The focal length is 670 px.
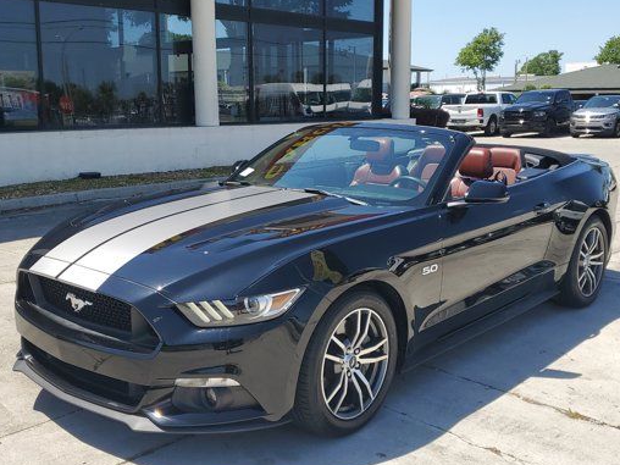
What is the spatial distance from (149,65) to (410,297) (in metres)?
10.6

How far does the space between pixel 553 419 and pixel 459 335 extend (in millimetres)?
711

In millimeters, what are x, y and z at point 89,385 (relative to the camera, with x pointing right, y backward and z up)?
(-1008, -3059, -698)

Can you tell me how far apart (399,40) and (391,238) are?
1514cm

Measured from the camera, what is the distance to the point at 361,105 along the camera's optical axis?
17288mm

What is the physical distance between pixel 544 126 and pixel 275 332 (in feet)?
82.3

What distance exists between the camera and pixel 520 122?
25.6 meters

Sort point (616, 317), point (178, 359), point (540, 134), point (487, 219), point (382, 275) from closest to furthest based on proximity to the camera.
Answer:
1. point (178, 359)
2. point (382, 275)
3. point (487, 219)
4. point (616, 317)
5. point (540, 134)

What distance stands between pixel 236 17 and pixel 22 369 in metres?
11.9

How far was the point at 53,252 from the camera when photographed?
134 inches

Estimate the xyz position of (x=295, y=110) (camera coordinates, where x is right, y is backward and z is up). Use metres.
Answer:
(-0.33, -15.59, 2.86)

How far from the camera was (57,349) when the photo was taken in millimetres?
3090

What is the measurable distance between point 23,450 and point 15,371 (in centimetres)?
61

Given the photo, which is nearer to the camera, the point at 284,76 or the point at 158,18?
the point at 158,18

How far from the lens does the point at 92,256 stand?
3208 mm

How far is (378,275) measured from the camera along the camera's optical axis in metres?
3.30

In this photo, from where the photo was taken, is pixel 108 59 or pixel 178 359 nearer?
pixel 178 359

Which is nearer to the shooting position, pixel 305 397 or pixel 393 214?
pixel 305 397

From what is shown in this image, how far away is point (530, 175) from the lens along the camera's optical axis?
5121 millimetres

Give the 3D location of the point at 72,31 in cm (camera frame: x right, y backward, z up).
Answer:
(-414, -1161, 351)

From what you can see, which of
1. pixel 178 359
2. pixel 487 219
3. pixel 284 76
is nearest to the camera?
pixel 178 359

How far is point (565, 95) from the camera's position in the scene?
90.4 ft

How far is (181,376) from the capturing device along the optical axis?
2.78 m
